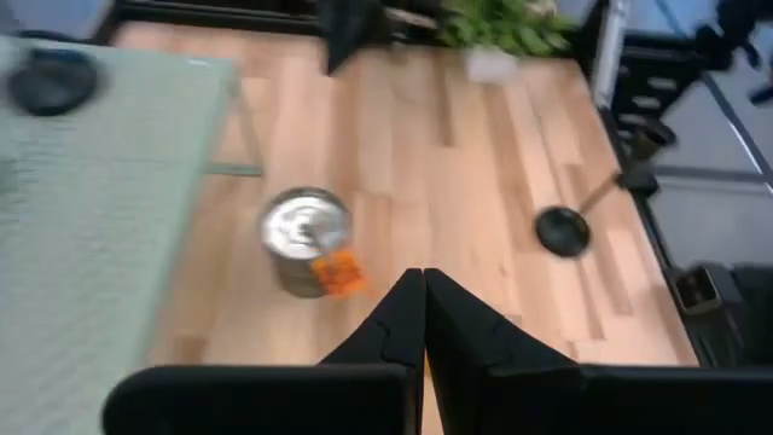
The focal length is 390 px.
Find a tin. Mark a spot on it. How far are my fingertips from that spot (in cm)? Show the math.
Where the fingertips would meet: pixel (425, 290), depth ≈ 11.0 cm
Tin: pixel (307, 218), depth ≈ 34.9 cm
Forward = object depth − fingertip depth = 34.9 − 11.0 = 23.9 cm
Right of the fingertips ≈ -8.3 cm
Down from the fingertips ≈ -2.2 cm
Straight-line distance = √(forward² + right² + down²) = √(23.9² + (-8.3)² + (-2.2)²) = 25.4 cm
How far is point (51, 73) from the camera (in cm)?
29.3
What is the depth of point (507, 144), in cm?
55.0
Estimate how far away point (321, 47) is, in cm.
62.0
